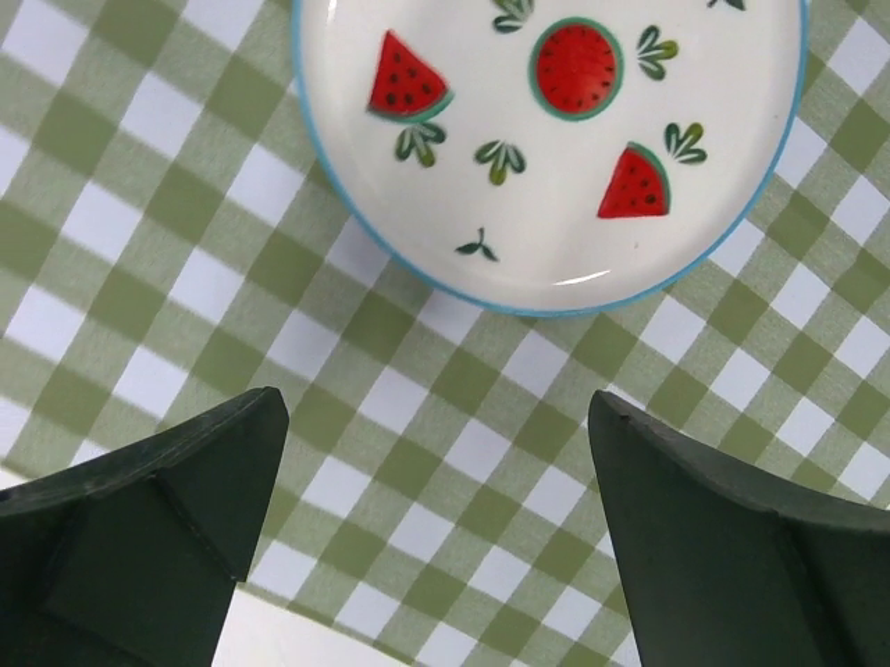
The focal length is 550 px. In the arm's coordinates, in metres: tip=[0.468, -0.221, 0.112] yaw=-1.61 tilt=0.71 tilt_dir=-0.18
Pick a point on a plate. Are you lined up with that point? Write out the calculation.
Plate: pixel (551, 156)
Spot straight below the gripper: (418, 334)
Gap right in the picture ≈ 0.056 m
Gap up in the picture ≈ 0.076 m
Picture right, in the arm's axes = (cos(yaw), sin(yaw)) = (cos(-1.61), sin(-1.61)) = (-0.039, -0.999)
Picture up, in the arm's axes = (-sin(yaw), cos(yaw)) = (0.999, -0.039)
Move = gap right * picture right + gap up * picture up = 0.056 * (-0.039, -0.999) + 0.076 * (0.999, -0.039) = (0.074, -0.059) m
Goal = tip + move = (0.468, -0.221) + (0.074, -0.059) = (0.542, -0.280) m
Distance to move = sqrt(0.074^2 + (-0.059)^2) = 0.095 m
Lined up (within 0.02 m)? 0.095 >= 0.02, so no
